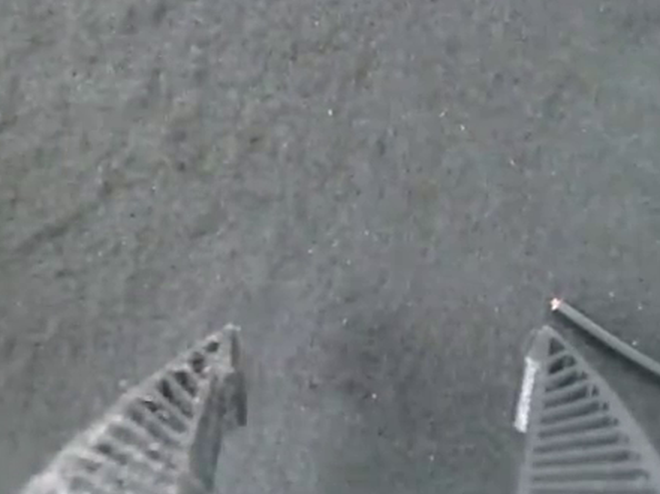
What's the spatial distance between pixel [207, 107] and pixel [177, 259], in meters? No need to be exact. 0.04 meters.
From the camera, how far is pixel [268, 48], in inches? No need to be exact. 7 inches.
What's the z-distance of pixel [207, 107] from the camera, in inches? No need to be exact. 7 inches.
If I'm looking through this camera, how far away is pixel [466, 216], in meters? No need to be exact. 0.16 meters.
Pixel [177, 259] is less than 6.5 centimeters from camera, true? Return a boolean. False
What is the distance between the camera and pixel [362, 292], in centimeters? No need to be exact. 16 centimeters.
